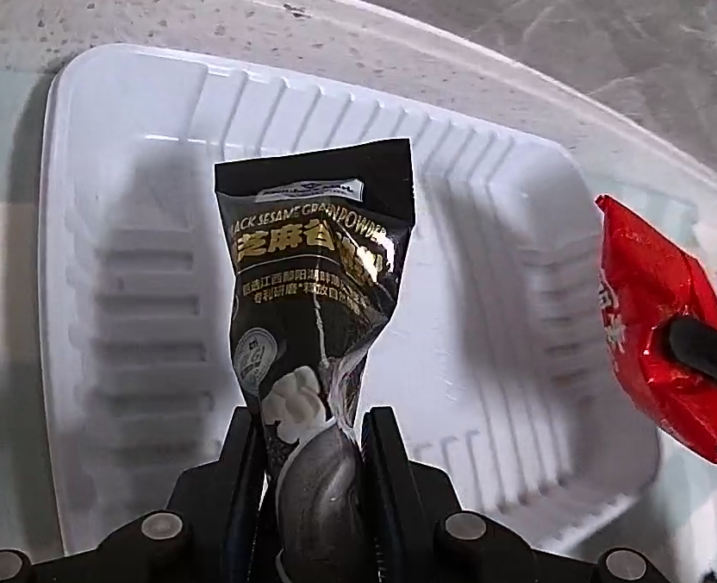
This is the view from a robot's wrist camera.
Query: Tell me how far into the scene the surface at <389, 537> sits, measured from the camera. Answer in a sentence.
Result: The camera sees the surface at <389, 537> at a depth of 0.078 m.
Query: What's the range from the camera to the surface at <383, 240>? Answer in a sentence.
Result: The camera depth at the surface at <383, 240> is 0.125 m.
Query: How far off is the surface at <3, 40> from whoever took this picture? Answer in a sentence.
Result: The surface at <3, 40> has a depth from the camera of 0.143 m.
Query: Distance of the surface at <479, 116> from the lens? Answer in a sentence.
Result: The distance from the camera to the surface at <479, 116> is 0.275 m.
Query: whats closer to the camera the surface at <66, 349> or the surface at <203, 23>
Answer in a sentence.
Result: The surface at <66, 349> and the surface at <203, 23> differ in depth, and the closer of them is the surface at <66, 349>.
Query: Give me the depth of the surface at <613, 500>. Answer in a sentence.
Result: From the lens, the surface at <613, 500> is about 0.259 m away.
